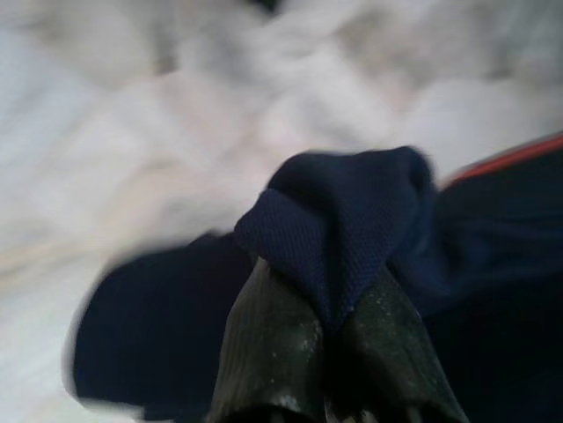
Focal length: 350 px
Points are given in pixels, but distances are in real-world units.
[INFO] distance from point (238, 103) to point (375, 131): 14.3 inches
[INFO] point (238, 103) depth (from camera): 32.7 inches
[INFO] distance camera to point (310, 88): 35.5 inches
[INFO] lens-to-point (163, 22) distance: 33.0 inches
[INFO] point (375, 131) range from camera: 36.5 inches
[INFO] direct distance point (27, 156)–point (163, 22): 17.0 inches
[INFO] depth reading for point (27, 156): 28.1 inches
